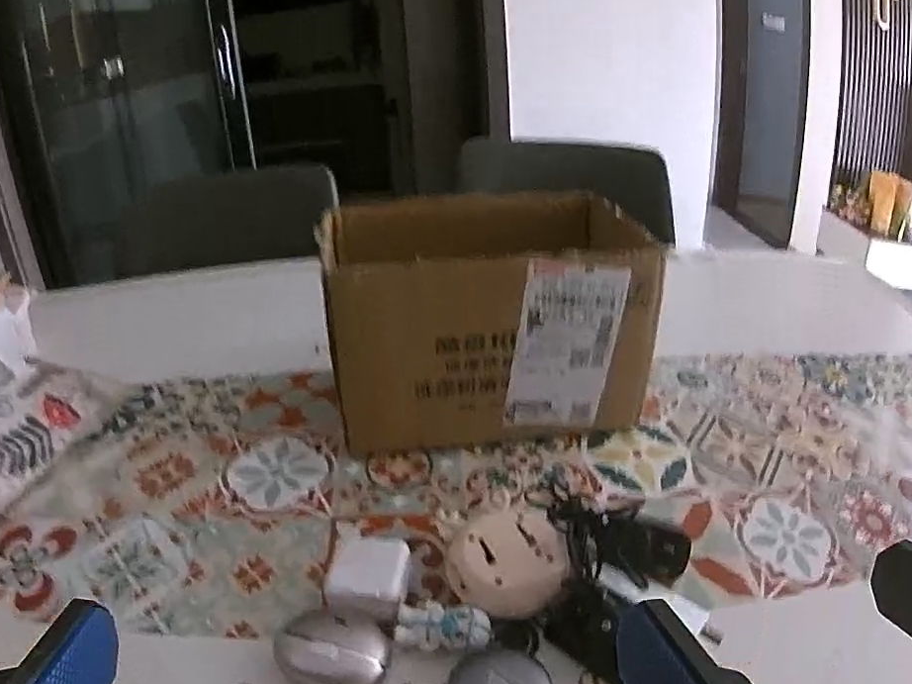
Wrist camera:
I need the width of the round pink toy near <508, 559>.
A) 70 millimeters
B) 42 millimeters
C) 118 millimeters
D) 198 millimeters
A
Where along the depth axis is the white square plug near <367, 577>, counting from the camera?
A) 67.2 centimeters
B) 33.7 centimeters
B
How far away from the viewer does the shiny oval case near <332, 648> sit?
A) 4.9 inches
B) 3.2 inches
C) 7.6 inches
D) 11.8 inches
D
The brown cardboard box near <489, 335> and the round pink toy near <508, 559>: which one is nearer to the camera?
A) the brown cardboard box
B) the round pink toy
B
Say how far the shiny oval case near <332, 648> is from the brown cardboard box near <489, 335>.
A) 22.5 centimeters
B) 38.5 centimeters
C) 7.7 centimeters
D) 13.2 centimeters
A
